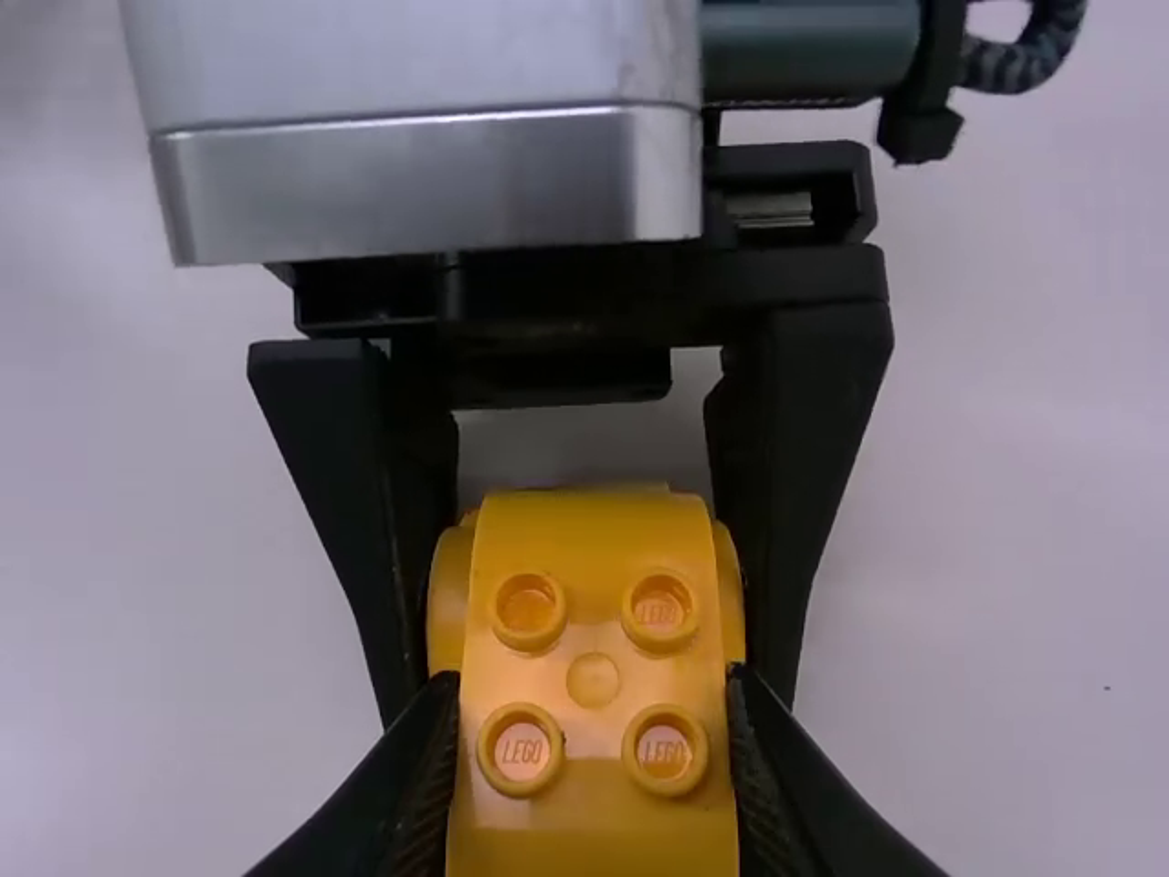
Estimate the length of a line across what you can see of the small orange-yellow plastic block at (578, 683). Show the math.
Real size ~ 3.1 cm
Endpoints: (461, 683), (724, 683)
Size in the image = 724 - 461 = 263 px
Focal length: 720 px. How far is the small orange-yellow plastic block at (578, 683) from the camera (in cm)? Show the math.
Depth = focal length * real size / size in the image = 720 * 3.1 / 263 = 8.5 cm
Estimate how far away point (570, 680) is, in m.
0.08
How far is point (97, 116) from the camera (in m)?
0.27
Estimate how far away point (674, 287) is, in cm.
10.4
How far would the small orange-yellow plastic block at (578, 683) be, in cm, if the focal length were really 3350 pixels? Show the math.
Depth = focal length * real size / size in the image = 3350 * 3.1 / 263 = 39.5 cm
